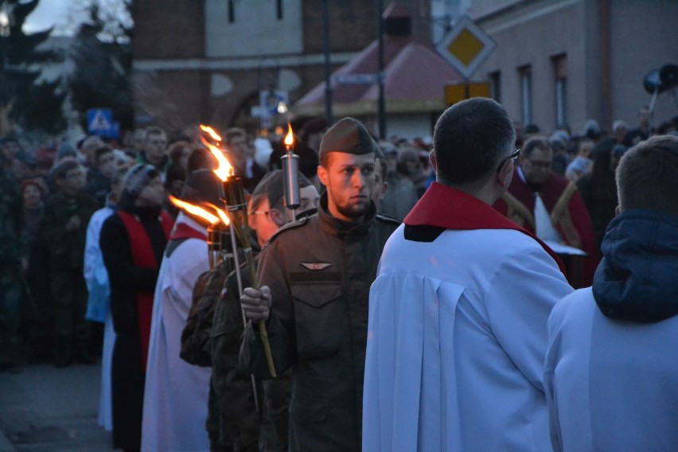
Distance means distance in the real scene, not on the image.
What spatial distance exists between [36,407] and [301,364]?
33.5 ft

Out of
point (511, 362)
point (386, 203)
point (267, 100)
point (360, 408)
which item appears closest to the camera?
point (511, 362)

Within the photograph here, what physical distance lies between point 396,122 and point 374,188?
5126cm

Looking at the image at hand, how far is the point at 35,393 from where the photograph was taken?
751 inches

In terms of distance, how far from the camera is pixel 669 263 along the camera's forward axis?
477cm

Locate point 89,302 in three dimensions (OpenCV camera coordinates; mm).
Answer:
(-2120, 653, 17085)

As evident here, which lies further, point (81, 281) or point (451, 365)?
point (81, 281)

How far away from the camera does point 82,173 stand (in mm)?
22122

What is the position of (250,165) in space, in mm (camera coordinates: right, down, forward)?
(-1059, -727, 24001)

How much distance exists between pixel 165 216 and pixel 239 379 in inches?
174

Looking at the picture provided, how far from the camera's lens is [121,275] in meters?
13.2

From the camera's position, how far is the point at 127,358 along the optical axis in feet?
44.2

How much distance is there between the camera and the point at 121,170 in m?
20.4

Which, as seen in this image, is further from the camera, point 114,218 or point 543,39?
point 543,39

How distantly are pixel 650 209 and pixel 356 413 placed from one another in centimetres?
308

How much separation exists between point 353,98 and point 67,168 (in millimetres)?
43571

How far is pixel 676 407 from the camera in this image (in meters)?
4.81

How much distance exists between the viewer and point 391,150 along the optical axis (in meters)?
24.0

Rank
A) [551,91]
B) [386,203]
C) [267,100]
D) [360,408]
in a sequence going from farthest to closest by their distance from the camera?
[267,100], [551,91], [386,203], [360,408]

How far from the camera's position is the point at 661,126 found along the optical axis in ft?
80.1

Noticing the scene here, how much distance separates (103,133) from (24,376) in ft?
82.8

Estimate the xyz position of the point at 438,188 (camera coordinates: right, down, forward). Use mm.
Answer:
(287, -107, 5786)

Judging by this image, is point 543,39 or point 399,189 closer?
point 399,189
